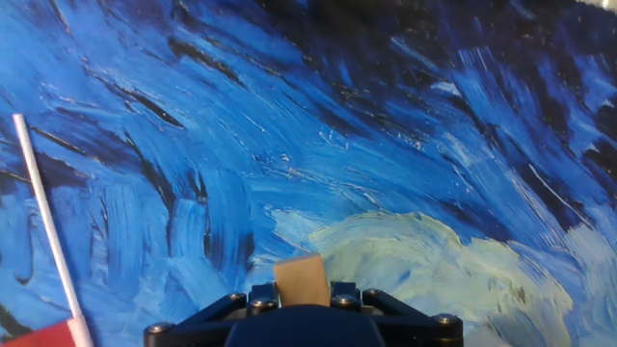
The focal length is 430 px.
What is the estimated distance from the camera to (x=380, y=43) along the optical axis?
0.32 metres

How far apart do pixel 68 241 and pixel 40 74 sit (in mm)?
121

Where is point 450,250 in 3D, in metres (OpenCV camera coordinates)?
(0.100, 0.058, 0.313)

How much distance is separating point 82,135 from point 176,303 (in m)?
0.14

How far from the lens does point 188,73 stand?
31.4 centimetres

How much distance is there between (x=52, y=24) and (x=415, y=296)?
0.33m

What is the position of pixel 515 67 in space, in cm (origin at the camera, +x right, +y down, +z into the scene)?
(14.7, -7.3, 31.5)

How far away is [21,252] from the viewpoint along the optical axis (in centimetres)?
31.2

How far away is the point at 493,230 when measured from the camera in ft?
1.03

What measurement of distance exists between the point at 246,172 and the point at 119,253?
0.353ft

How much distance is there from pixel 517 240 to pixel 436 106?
0.11 meters

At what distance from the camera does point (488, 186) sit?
0.31m

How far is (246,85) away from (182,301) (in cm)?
16.1

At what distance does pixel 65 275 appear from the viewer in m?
0.31

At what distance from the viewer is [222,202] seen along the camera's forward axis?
312mm

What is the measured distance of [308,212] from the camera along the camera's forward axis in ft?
1.03

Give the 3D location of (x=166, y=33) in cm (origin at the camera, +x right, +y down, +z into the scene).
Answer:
(-10.4, -9.8, 31.4)

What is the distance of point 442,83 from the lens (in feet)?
1.03
